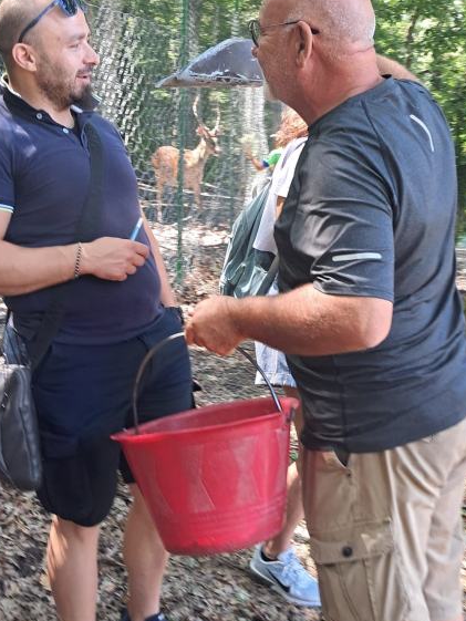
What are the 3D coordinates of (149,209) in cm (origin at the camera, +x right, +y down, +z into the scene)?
(-70, -85, 675)

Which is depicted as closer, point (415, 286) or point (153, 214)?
point (415, 286)

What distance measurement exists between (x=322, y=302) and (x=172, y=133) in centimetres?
597

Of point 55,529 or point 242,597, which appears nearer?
point 55,529

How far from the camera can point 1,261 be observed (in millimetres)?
2000

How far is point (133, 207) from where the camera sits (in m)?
2.32

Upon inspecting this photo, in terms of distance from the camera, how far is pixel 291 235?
177 cm

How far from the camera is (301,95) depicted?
1.87 metres

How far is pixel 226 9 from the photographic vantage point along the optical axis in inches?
384

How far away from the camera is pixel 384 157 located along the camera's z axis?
1.68 m

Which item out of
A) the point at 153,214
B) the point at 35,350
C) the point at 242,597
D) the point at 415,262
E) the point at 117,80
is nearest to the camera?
the point at 415,262

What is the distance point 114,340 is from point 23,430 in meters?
0.35

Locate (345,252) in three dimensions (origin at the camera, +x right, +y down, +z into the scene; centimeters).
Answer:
(23, -12, 162)

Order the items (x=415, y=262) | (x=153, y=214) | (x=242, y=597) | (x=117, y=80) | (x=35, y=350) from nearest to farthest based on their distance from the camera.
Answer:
(x=415, y=262)
(x=35, y=350)
(x=242, y=597)
(x=117, y=80)
(x=153, y=214)

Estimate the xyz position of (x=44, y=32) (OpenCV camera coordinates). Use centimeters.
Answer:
(-50, -73, 211)

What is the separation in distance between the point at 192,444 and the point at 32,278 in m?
0.61

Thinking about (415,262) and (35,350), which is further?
(35,350)

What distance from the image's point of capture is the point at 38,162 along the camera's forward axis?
206cm

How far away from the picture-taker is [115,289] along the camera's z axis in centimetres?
221

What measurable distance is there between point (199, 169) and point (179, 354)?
593cm

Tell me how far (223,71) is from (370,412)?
17.2 feet

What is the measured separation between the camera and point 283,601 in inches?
122

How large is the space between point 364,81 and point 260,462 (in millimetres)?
917
